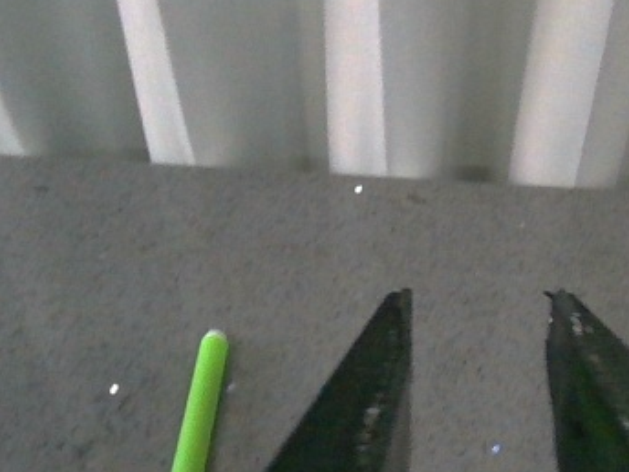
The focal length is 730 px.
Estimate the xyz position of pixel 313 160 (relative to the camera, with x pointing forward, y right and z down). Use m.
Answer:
(0.610, 0.000, -0.064)

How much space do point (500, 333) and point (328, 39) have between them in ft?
0.769

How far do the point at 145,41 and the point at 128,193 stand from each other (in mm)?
118

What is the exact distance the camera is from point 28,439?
40.1cm

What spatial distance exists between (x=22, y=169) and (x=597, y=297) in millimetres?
444

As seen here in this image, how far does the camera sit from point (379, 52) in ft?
1.595

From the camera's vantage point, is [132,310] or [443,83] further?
[443,83]

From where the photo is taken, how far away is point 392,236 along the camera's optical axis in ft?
1.697

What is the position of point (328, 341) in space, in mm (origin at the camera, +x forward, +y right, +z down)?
(442, 9, 61)

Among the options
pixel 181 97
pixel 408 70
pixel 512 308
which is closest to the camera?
pixel 512 308

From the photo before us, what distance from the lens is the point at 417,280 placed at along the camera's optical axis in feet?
1.575

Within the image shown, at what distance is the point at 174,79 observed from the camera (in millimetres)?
530

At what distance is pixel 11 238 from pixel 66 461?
0.200m

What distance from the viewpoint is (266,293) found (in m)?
0.478

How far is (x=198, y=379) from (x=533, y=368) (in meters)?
0.187

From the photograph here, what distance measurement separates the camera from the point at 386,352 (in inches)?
3.29

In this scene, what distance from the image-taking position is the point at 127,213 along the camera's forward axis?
55.1 cm

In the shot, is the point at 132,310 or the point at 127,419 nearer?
the point at 127,419

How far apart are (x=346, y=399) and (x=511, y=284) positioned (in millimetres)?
416

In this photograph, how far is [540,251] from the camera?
498 mm

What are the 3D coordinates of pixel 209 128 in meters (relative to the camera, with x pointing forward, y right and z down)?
(0.571, -0.080, -0.083)

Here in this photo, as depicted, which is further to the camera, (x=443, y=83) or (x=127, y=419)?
(x=443, y=83)

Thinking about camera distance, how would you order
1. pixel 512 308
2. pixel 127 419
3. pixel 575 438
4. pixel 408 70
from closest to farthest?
pixel 575 438
pixel 127 419
pixel 512 308
pixel 408 70
